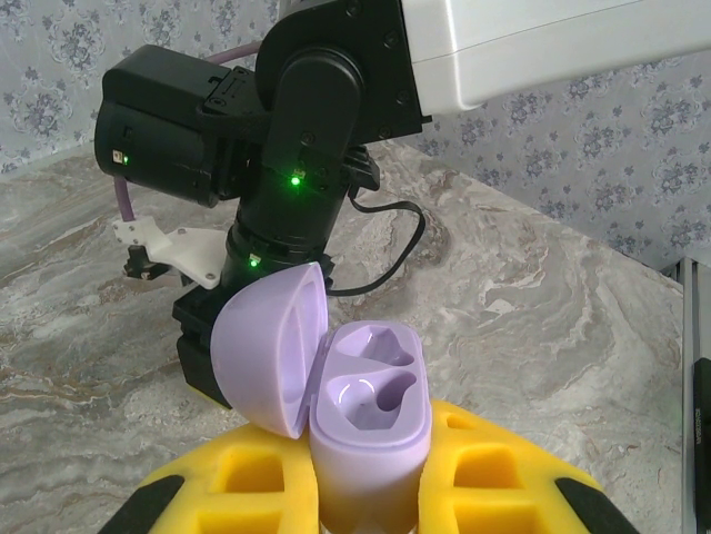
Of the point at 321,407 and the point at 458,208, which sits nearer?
the point at 321,407

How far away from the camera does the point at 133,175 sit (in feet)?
0.730

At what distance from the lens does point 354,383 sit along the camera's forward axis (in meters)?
0.079

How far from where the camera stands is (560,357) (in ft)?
1.465

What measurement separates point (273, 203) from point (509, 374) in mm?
301

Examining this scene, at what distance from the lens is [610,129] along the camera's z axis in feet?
1.984

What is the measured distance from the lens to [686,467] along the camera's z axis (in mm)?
387

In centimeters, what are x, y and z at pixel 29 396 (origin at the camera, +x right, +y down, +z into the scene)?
(-23.9, 9.3, 31.1)

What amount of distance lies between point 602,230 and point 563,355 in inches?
12.81

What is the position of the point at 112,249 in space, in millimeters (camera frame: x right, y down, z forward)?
(-241, -17, 420)

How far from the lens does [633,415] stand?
0.415 m

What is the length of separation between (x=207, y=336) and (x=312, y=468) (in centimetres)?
21.0

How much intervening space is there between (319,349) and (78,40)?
56.8 centimetres

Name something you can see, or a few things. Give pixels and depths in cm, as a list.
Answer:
- lid (267,345): 6.4 cm
- lilac charging case (372,417): 7.6 cm

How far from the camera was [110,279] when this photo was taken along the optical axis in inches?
15.55

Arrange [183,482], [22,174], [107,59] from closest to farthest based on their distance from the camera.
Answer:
[183,482]
[22,174]
[107,59]

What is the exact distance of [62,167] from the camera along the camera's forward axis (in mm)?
485
